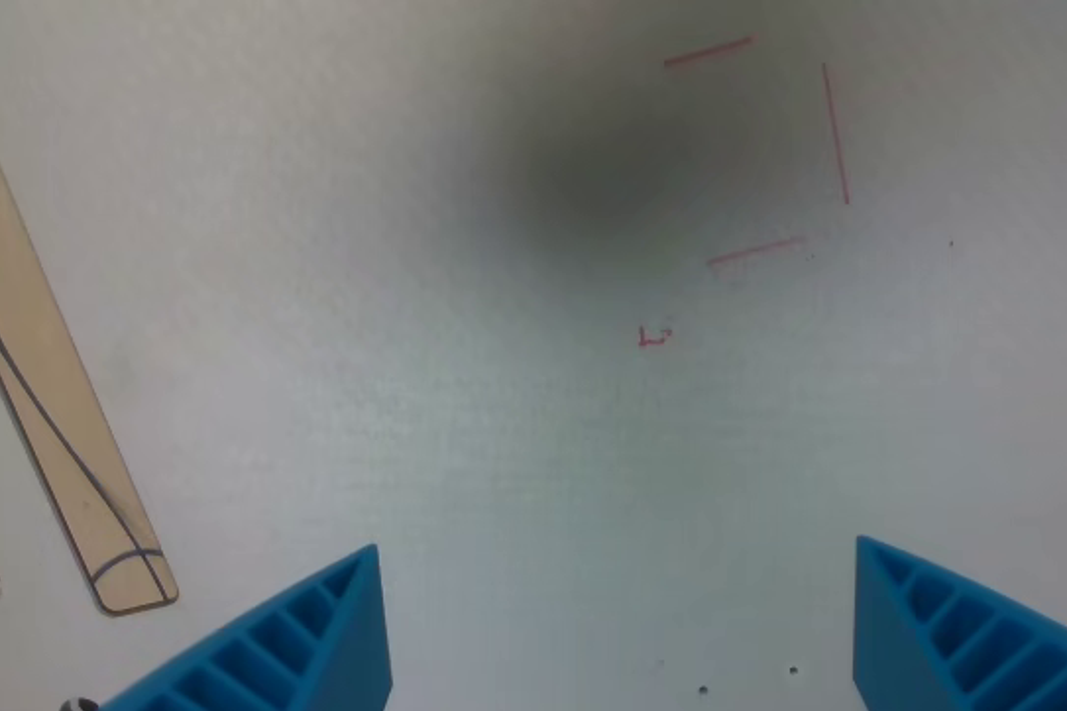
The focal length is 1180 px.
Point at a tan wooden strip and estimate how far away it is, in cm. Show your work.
Position in the image: (52, 395)
Edge pixels: (4, 394), (82, 361)
Apparent span = √((82 - 4)² + (394 - 361)²) = 85 px
Real span ≈ 2.9 cm
Distance from the camera = focal length × real span / apparent span = 1180 × 2.9 / 85 = 40.3 cm
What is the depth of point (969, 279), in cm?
38.4
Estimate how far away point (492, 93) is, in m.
0.360
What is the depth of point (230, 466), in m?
0.400
